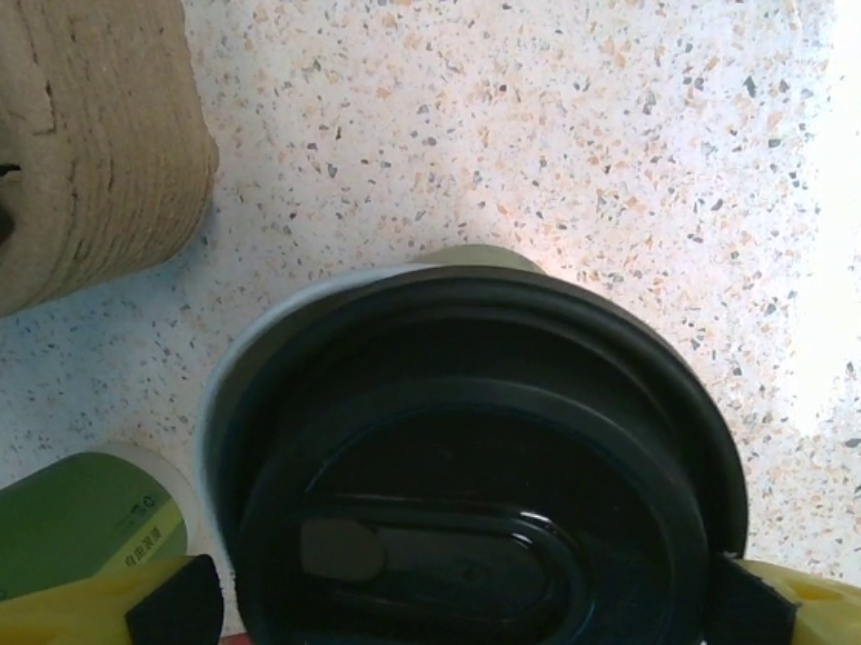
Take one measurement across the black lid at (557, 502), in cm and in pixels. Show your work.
Real size ≈ 7.4 cm
Endpoints: (242, 502), (744, 502)
Size in pixels = 744 - 242 = 502 px
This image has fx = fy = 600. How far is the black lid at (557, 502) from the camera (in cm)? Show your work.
Depth = focal length · real size / size in pixels = 600 · 7.4 / 502 = 8.8 cm
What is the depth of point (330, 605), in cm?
9.2
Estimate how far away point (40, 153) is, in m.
0.108
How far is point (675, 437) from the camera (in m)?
0.087
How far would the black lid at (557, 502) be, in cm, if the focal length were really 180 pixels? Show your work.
Depth = focal length · real size / size in pixels = 180 · 7.4 / 502 = 2.7 cm
